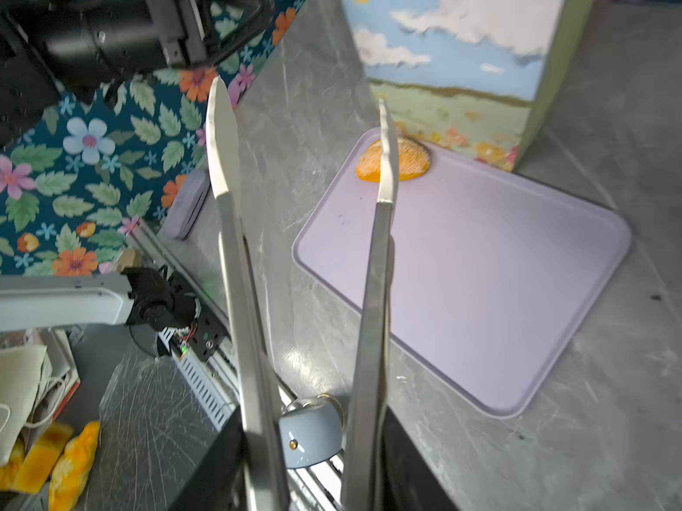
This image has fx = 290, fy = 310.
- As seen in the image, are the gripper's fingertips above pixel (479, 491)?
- Yes.
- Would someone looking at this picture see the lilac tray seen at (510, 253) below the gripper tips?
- No.
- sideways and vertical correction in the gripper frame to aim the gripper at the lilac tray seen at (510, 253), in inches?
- Right: 10.4 in; down: 3.4 in.
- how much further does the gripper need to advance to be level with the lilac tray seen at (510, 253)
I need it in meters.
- Roughly 0.279 m.
